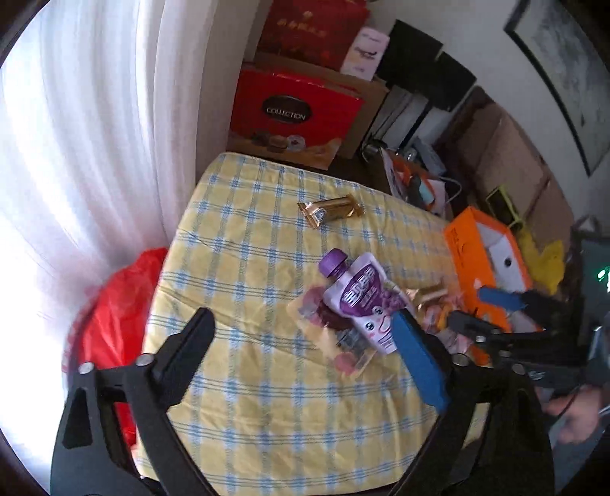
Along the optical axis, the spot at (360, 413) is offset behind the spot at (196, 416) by 1.4 in.
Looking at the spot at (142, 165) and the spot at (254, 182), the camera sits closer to the spot at (142, 165).
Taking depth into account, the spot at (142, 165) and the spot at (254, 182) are 5.8 in apart.
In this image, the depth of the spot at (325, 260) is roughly 9.1 in.
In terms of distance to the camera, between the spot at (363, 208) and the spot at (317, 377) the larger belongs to the spot at (363, 208).
